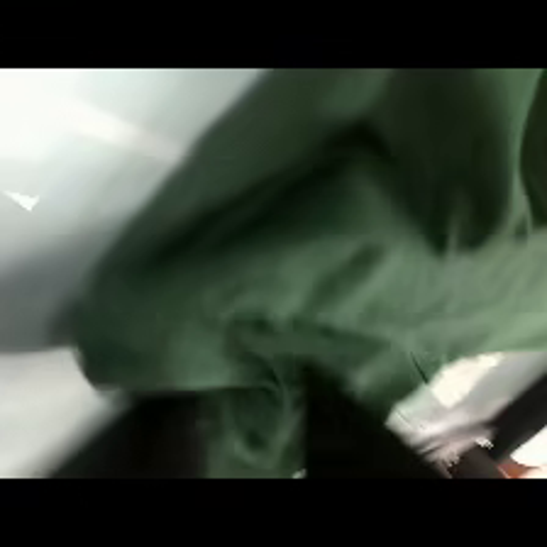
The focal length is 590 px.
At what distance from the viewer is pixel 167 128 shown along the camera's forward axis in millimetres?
113

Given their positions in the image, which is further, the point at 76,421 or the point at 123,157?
the point at 76,421

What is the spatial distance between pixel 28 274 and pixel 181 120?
0.045 meters

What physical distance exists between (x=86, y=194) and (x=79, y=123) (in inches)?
0.64

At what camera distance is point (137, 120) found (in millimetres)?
108

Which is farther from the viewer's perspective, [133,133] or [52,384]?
[52,384]

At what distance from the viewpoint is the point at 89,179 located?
11.2 cm

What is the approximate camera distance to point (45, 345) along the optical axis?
0.140 meters

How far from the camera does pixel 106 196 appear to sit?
117mm

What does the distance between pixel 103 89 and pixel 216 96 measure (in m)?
0.023

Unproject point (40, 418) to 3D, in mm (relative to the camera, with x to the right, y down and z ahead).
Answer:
(-59, 37, 161)

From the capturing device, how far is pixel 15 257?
0.116 meters

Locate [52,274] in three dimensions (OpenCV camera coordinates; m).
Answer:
(-0.043, -0.002, 0.125)

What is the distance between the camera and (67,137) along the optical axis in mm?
103

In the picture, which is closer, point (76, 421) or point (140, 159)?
point (140, 159)

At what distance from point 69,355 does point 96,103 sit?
0.070m

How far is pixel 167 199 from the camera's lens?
0.414 ft

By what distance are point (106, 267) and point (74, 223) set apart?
16 millimetres

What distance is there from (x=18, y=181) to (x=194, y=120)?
0.114ft

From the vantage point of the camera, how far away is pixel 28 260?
118 millimetres

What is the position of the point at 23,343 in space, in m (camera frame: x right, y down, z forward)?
(-0.053, 0.014, 0.135)
